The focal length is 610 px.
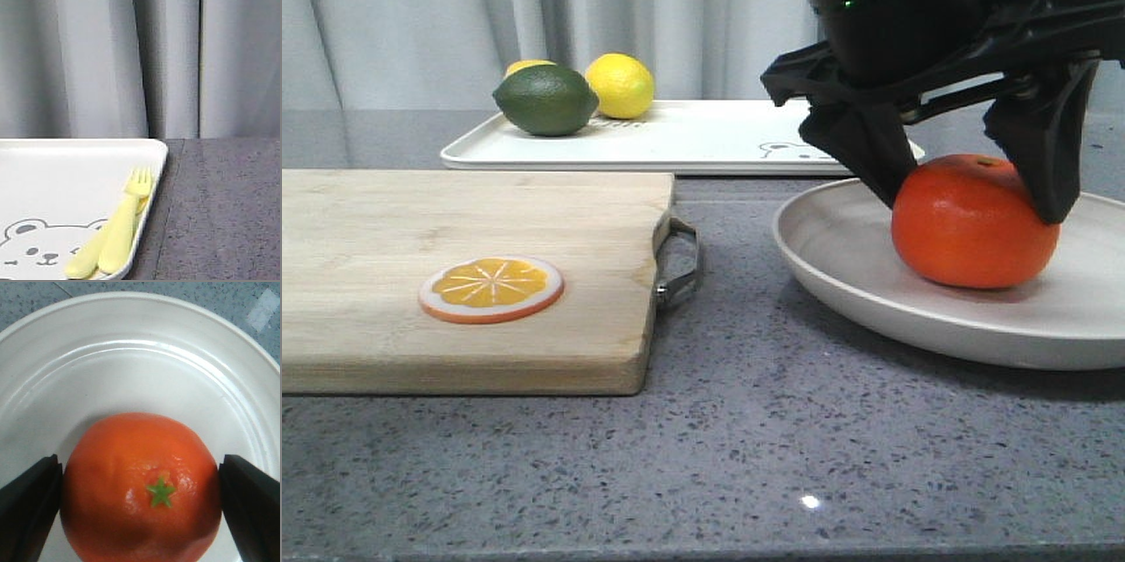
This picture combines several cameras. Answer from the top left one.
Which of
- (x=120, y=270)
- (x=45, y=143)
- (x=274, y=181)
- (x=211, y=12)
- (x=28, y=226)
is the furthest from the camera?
(x=45, y=143)

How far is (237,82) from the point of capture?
68.8cm

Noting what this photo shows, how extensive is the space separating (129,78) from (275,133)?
186 mm

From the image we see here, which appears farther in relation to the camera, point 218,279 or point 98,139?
point 98,139

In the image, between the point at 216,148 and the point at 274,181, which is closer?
the point at 274,181

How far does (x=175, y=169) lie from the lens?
641mm

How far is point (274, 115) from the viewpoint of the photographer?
0.717 meters

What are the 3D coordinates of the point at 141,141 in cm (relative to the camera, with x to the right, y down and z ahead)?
(0.2, 0.2, 67.6)

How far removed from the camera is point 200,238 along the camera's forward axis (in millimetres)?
513

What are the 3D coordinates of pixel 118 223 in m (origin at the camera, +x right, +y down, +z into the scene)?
(-0.018, 0.071, 0.520)

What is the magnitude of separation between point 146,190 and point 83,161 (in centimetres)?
11.7

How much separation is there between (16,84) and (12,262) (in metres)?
0.285

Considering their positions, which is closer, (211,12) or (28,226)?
(28,226)

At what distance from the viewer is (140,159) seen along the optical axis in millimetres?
661

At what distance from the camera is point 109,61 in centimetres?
69.0

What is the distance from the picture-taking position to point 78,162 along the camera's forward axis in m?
0.665

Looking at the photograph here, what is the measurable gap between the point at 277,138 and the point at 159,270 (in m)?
0.283

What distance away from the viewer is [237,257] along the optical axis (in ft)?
1.577

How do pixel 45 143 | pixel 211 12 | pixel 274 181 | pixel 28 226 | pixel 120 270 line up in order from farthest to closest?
pixel 45 143 > pixel 211 12 > pixel 274 181 > pixel 28 226 > pixel 120 270

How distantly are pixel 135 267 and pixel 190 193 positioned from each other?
126 mm

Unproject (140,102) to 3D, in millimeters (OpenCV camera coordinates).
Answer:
(1, -44, 717)

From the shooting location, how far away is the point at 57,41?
71.6 centimetres

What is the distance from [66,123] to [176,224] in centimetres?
27.2
